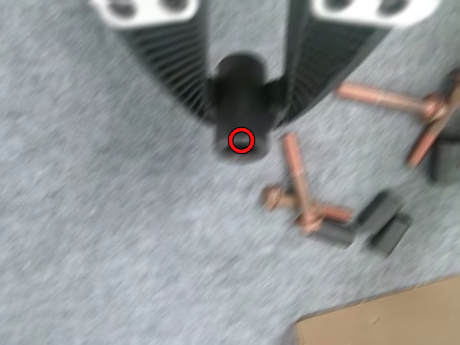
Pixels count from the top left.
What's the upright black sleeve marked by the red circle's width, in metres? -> Close to 0.021 m.
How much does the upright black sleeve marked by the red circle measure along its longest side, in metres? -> Roughly 0.043 m.
